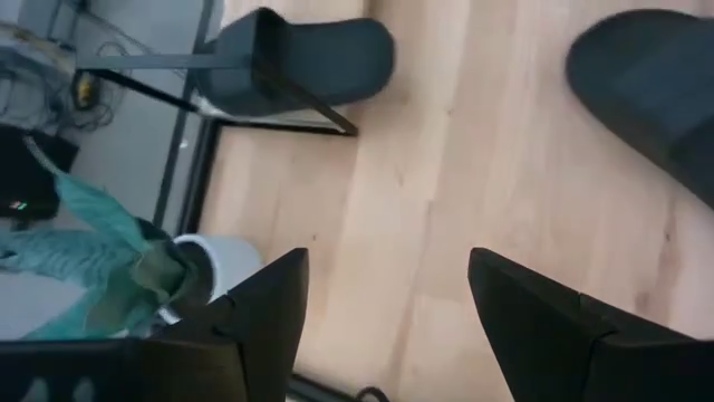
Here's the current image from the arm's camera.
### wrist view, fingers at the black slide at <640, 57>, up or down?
Go up.

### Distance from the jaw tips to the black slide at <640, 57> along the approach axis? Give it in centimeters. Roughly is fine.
About 20 cm along the axis.

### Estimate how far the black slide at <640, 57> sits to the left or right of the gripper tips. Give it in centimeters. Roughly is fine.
Roughly 20 cm to the right.

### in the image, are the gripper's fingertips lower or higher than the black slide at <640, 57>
The gripper's fingertips are lower in the image.

